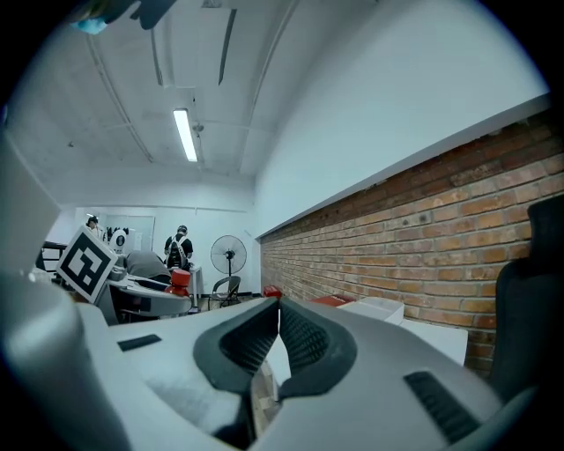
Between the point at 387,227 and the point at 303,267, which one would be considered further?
the point at 303,267

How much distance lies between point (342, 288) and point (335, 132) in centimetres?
103.2

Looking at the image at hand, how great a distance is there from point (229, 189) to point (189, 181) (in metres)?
1.081

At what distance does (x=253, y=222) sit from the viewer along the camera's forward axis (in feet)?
10.732

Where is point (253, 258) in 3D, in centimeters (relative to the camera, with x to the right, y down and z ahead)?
(-68.1, 71.5, 311.4)

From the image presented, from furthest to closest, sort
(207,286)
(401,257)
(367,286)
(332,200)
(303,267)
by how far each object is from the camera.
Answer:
(207,286)
(303,267)
(332,200)
(367,286)
(401,257)

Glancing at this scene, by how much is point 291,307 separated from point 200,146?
3319 millimetres

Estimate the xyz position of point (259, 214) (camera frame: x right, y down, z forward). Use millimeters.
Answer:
(-451, -292, 2667)

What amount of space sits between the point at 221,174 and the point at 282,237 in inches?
101.86

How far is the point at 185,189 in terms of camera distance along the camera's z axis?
2815mm

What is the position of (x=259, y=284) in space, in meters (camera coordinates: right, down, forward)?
(-0.529, 1.319, 3.015)

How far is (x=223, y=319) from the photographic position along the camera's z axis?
69 mm

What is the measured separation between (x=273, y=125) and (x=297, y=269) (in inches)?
91.11

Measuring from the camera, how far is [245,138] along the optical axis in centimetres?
222.4

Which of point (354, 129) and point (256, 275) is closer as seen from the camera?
point (354, 129)

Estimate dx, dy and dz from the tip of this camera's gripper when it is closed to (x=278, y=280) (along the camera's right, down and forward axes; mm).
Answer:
(-48, 722, 1809)

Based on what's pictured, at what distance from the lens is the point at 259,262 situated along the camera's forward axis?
3.134 metres

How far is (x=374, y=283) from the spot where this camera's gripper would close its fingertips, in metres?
0.736

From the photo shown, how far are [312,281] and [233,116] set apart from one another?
8.516 feet

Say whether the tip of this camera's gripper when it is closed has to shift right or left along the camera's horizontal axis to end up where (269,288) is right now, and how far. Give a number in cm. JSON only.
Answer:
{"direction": "left", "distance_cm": 18.0}

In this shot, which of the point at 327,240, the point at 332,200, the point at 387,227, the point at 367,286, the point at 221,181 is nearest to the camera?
the point at 387,227

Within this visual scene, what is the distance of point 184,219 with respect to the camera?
2.721 metres

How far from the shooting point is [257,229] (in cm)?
276.8

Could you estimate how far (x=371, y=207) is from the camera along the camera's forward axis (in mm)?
651

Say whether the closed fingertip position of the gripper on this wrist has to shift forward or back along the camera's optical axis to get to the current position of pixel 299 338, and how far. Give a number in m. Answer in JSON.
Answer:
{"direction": "back", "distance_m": 0.028}

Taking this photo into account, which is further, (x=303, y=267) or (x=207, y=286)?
(x=207, y=286)

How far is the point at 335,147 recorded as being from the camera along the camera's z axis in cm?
73.0
